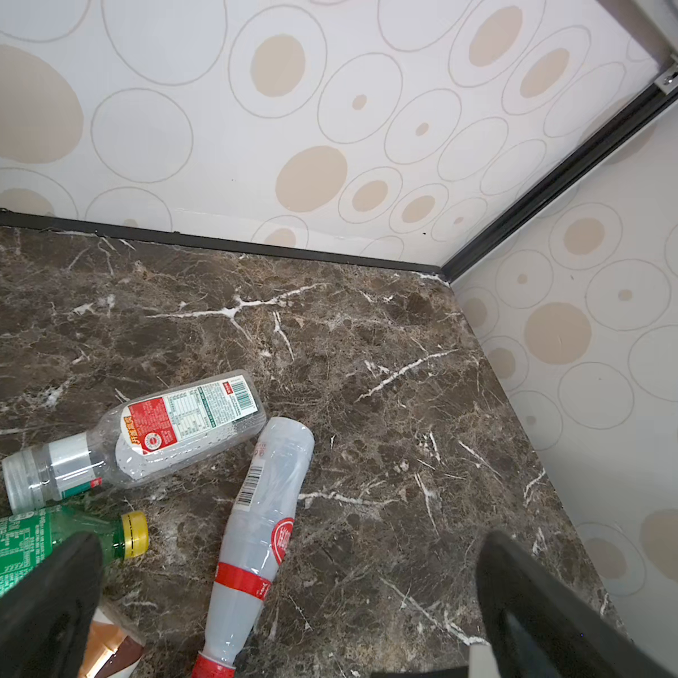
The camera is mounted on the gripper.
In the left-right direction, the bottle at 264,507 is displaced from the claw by 0.8 in left.
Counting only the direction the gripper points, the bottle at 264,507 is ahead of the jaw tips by 6.7 in.
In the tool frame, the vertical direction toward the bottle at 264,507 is down.
